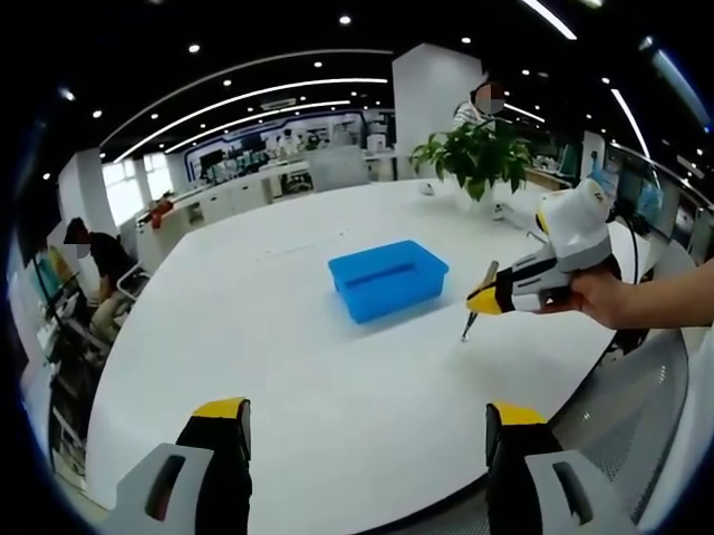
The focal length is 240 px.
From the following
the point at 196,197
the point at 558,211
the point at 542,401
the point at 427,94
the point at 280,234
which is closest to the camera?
the point at 558,211

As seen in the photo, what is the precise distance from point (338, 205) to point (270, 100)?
519.9 cm

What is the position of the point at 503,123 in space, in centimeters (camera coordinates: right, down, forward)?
(39.4, -48.8, 48.7)

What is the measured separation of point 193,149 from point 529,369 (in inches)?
251.37

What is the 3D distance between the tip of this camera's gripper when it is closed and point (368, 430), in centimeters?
13.6

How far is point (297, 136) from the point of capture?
427.1 centimetres

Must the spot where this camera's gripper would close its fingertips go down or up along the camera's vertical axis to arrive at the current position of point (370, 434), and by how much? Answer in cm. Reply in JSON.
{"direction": "down", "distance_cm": 9.4}

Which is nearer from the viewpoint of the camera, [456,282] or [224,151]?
[456,282]

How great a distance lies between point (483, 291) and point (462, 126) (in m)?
0.635

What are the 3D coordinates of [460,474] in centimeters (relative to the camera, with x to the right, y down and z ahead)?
(8.7, 18.1, 16.3)

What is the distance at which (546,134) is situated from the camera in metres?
3.196

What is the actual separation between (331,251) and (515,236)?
50.1cm

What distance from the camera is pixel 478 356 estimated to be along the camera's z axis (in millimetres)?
279

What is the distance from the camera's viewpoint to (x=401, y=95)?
2667 millimetres

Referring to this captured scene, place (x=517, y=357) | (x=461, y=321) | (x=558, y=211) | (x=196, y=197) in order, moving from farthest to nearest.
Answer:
1. (x=196, y=197)
2. (x=461, y=321)
3. (x=517, y=357)
4. (x=558, y=211)

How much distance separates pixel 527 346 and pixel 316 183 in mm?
1613

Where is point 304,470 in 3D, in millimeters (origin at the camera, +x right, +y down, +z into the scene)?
(-67, 185, 178)

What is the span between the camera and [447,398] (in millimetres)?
237

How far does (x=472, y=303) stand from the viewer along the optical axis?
258mm

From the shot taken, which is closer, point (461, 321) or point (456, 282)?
point (461, 321)

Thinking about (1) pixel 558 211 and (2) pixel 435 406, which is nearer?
(1) pixel 558 211

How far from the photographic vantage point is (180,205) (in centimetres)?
204.8

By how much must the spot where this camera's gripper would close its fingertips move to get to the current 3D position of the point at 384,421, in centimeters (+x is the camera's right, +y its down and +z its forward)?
(1.1, 8.5, 10.8)

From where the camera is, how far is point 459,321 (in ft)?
1.091

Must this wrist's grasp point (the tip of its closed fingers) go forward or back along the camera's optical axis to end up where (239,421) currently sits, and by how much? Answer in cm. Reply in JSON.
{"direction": "back", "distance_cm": 4.1}

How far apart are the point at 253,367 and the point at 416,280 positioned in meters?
0.267

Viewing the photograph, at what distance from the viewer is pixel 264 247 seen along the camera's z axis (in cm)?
59.8
